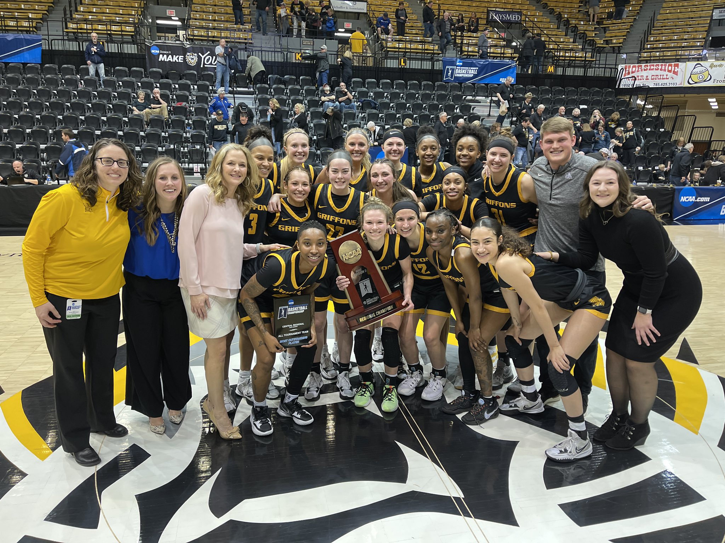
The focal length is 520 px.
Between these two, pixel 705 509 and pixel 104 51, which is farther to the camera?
pixel 104 51

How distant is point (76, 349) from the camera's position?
107 inches

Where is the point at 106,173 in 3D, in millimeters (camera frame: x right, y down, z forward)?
(-1308, -502, 2631)

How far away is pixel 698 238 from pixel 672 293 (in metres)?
7.81

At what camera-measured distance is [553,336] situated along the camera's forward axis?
9.17 feet

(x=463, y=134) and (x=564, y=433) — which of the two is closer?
(x=564, y=433)

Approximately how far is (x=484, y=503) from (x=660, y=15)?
2307cm

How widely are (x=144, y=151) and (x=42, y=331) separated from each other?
5.85 metres

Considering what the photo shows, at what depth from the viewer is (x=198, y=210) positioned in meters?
2.72

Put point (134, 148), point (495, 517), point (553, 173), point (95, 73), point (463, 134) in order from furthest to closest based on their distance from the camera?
point (95, 73)
point (134, 148)
point (463, 134)
point (553, 173)
point (495, 517)

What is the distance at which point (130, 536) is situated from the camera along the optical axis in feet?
7.49

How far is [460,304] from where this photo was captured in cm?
343

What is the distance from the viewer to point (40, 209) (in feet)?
8.25

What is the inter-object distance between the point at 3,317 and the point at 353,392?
3627 mm

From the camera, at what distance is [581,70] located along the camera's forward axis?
17.1 m

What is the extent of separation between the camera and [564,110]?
12.1 metres

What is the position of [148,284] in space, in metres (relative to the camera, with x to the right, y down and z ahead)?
(-1.18, 0.07, 2.86)

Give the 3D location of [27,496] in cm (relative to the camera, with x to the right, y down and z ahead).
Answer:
(-164, 110, 252)

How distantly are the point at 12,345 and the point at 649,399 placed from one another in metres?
4.74

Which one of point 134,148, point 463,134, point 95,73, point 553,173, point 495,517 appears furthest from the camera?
point 95,73

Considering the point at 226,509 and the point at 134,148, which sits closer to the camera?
the point at 226,509

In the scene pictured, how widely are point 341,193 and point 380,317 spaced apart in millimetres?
880

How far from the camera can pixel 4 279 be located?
6.06 metres
